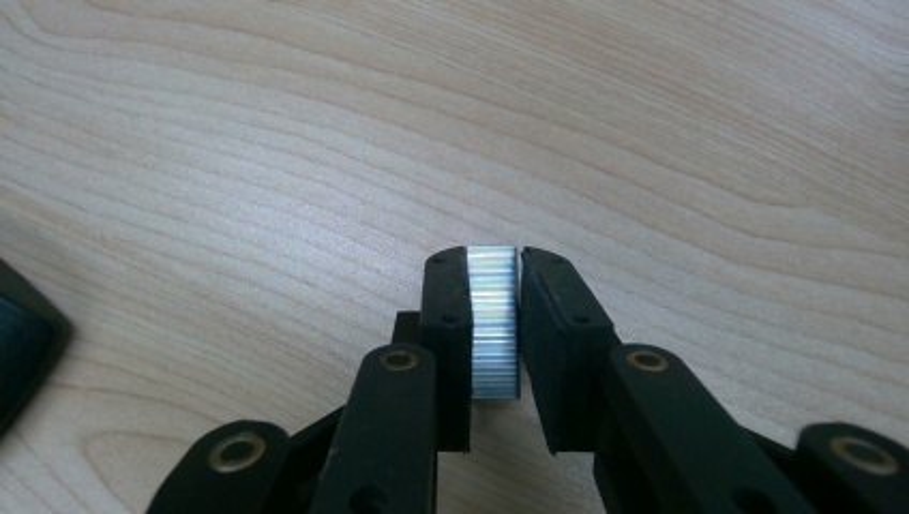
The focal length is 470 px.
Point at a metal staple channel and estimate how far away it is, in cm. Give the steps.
Position in the image: (489, 260)
Edges: (493, 247), (493, 397)
Span in the image = 397 - 247 = 150 px
Real span ~ 3.1 cm
Depth = focal length * real span / span in the image = 470 * 3.1 / 150 = 9.7 cm
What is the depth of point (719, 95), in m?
0.134
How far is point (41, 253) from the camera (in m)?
0.125
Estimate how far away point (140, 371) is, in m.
0.116
